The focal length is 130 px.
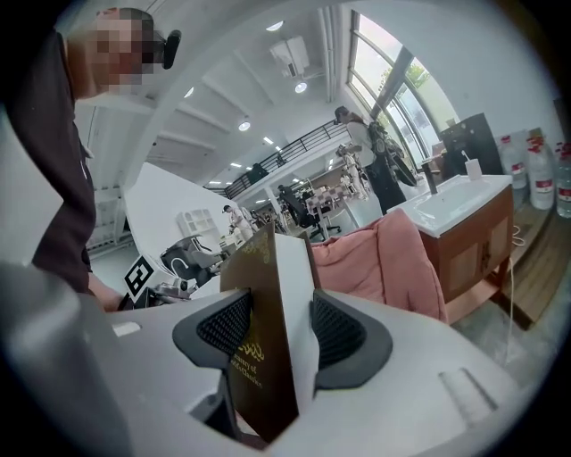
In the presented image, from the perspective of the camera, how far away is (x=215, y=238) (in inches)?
135.57

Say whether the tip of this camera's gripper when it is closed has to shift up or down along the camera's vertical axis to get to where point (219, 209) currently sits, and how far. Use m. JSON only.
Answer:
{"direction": "up", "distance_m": 0.502}

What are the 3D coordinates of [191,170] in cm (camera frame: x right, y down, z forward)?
(-496.6, -275.3, 608.7)

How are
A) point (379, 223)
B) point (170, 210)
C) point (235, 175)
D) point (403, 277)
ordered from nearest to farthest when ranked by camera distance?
point (403, 277)
point (379, 223)
point (170, 210)
point (235, 175)

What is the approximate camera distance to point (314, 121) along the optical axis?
5.117 meters

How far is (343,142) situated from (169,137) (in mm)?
6999

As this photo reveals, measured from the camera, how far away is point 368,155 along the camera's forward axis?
1288 millimetres

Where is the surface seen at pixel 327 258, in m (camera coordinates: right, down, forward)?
(0.174, 0.144, 0.513)

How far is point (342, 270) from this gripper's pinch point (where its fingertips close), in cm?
46.5

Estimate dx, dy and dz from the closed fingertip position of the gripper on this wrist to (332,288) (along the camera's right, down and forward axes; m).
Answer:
(0.208, 0.225, 0.406)

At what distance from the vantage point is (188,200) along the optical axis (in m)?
3.339

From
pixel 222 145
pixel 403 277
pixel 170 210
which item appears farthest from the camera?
pixel 222 145

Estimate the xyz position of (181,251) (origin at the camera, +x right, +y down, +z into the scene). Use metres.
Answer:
(-1.460, 0.410, 1.615)

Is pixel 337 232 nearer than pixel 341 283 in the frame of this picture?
No

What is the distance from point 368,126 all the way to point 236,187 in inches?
267.69

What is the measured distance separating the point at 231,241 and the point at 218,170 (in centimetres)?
526.3

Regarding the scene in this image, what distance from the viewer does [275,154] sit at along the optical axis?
237.11 inches

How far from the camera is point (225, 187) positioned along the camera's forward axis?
716.7 cm

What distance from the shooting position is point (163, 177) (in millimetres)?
2767

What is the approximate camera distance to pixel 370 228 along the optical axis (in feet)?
1.526

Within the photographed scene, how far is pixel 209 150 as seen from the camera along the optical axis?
5961 mm

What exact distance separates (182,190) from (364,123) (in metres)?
4.335

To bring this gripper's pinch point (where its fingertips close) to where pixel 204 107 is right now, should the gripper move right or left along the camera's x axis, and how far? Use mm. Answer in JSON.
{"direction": "left", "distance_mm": 2944}

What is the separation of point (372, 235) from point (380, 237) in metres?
0.032

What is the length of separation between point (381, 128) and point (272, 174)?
17.371ft

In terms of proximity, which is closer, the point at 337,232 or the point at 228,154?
the point at 337,232
